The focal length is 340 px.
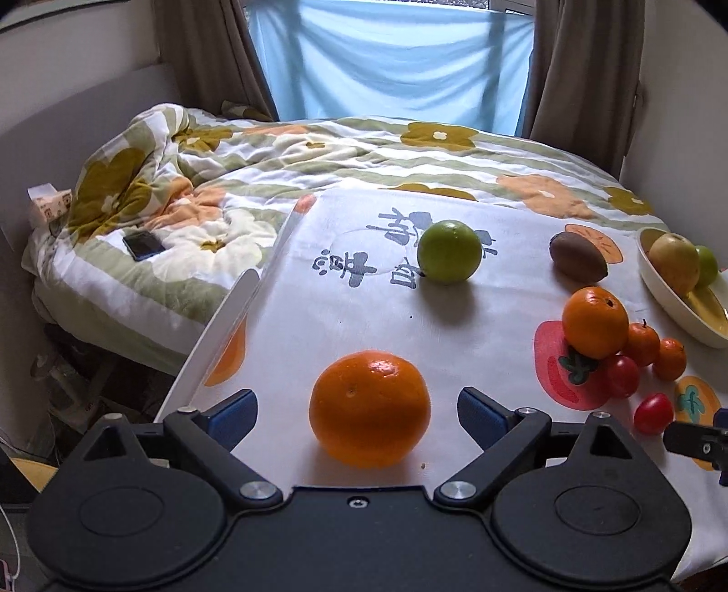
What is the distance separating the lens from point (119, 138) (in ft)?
2.157

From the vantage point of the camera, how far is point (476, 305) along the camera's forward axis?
0.259 meters

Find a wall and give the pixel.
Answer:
(682, 114)

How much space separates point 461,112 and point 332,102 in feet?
2.007

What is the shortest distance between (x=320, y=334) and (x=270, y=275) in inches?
2.95

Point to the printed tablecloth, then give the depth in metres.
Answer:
(364, 318), 0.249 metres

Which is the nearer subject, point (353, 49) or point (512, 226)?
point (512, 226)

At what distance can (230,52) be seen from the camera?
113.8 centimetres

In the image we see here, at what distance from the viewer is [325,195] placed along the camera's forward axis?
38.2 cm

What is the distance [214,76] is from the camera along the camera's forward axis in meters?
1.242

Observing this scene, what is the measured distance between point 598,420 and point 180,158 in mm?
1092

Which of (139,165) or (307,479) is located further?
(139,165)

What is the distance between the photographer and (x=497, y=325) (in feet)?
0.799

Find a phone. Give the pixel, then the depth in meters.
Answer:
(144, 244), 0.654 meters

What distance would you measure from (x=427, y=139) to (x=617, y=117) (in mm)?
962

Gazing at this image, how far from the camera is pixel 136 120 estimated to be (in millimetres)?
685

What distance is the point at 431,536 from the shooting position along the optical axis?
0.163 feet

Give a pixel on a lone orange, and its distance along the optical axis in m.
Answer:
[370,408], 0.148 m

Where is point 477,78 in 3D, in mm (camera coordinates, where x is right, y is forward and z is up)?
(545, 1210, 1091)

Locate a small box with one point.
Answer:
[48,204]

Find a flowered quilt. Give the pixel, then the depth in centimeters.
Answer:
[364,155], 96.2 centimeters

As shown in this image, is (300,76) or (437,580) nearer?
(437,580)

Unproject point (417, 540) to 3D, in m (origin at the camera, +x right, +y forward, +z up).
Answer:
(0.010, 0.049, -0.039)
